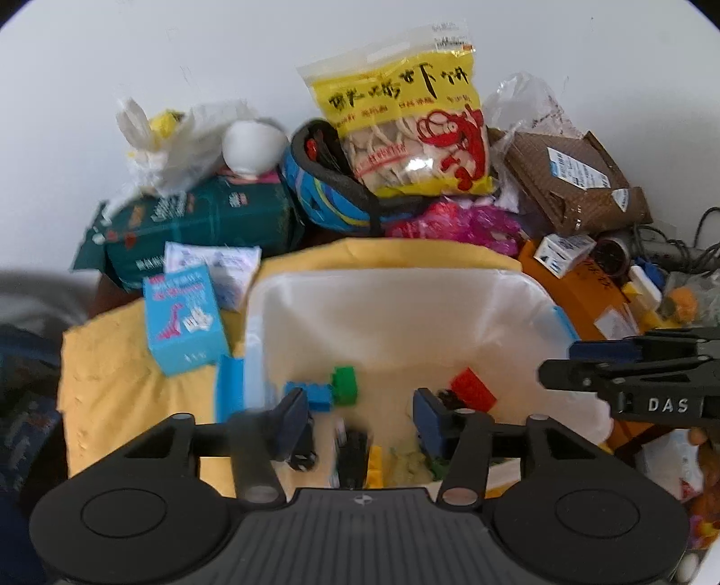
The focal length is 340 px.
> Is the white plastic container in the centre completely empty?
No, there are several small objects inside the container.
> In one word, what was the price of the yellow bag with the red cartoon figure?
Unknown
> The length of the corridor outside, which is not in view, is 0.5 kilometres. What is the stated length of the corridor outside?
The stated length of the corridor outside is 0.5 kilometres.
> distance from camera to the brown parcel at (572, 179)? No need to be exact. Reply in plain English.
The camera is 39 centimetres from the brown parcel at (572, 179).
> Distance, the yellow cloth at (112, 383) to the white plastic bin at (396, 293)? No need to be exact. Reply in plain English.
~29 centimetres
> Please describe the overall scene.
A black gripper with two fingers extends over a white plastic container holding small, brightly coloured pieces. The container rests on yellow material and is surrounded by assorted packages, boxes and bags. A pale wall forms the background.
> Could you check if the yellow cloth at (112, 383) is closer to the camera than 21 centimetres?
no
